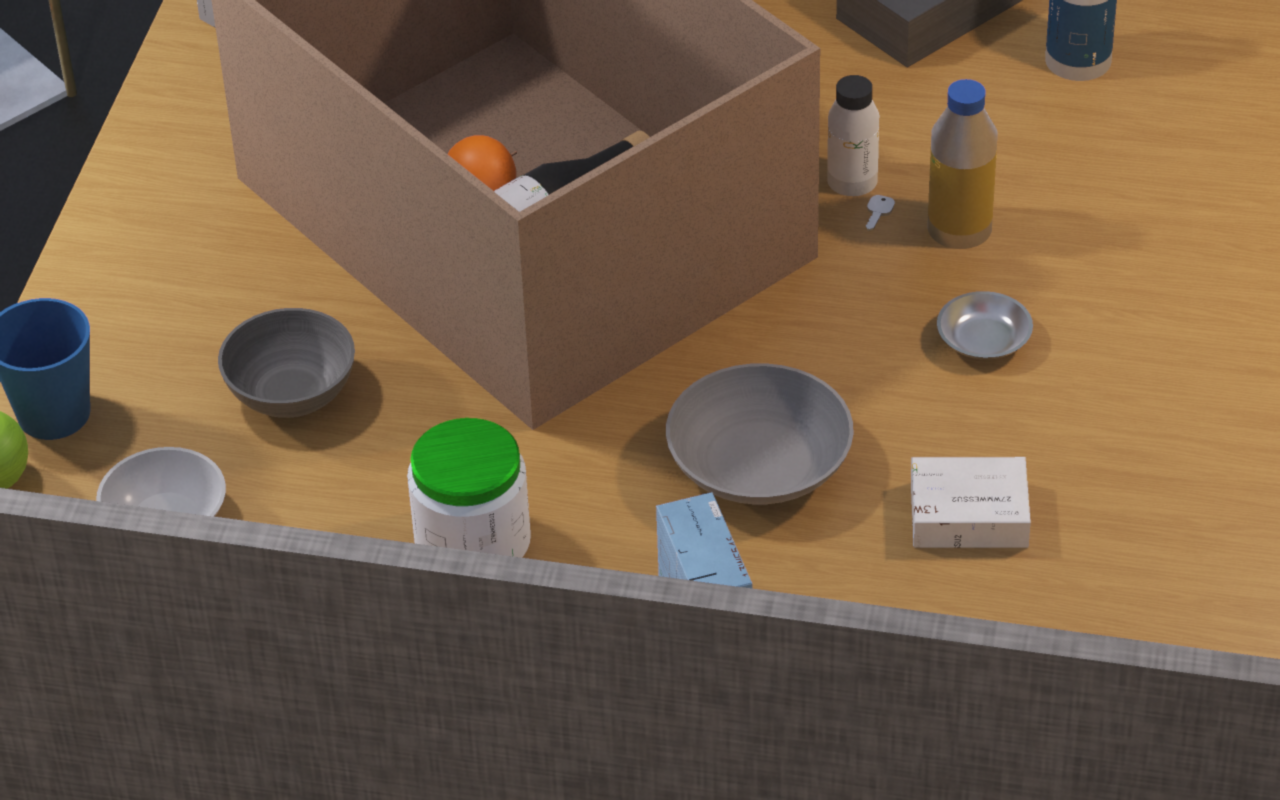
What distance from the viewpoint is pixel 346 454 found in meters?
2.67

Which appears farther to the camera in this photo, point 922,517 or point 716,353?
point 716,353

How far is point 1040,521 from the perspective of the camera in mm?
2595

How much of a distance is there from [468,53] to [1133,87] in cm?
57.8

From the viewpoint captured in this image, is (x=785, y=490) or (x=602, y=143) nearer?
(x=785, y=490)

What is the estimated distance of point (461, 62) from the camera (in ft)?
9.83

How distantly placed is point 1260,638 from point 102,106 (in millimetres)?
2099

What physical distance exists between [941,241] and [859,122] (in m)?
0.12

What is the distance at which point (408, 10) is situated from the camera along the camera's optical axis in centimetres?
291.7

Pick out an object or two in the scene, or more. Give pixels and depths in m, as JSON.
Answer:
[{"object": "box", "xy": [970, 502], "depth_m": 2.571}, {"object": "bottle", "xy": [962, 169], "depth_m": 2.752}]

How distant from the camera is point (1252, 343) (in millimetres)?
2725

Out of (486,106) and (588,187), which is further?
(486,106)

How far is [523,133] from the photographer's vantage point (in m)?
2.93

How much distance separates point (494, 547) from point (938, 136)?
20.34 inches

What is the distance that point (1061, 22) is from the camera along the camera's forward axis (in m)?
2.92

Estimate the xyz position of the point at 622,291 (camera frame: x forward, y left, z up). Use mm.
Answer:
(2657, 14, 84)

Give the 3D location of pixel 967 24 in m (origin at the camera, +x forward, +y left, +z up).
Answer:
(3.003, -0.287, 0.329)

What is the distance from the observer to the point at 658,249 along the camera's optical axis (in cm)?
265.8
